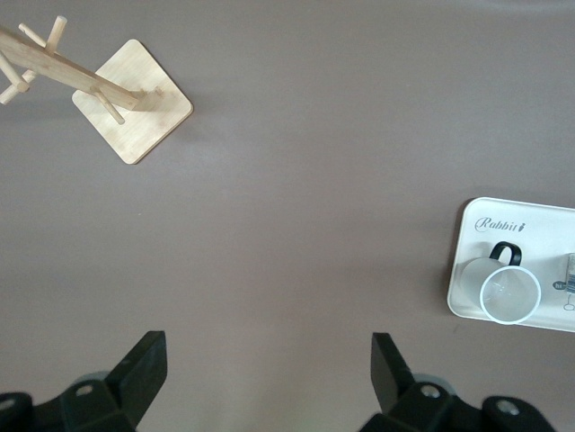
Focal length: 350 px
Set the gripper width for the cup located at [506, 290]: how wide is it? That'd be about 0.10 metres.
